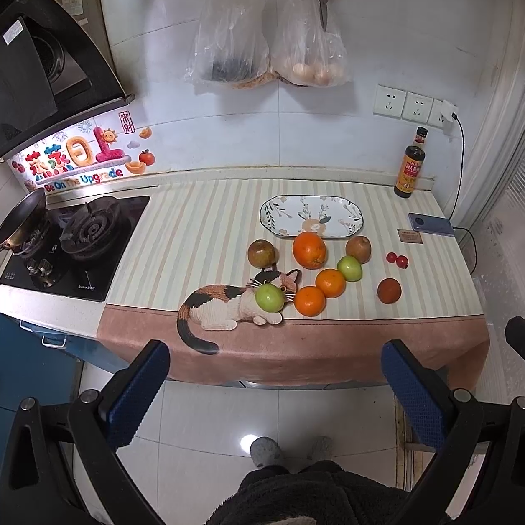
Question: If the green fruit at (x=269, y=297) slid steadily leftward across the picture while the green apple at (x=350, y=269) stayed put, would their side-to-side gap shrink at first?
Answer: no

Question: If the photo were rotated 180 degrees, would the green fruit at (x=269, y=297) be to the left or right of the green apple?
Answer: right

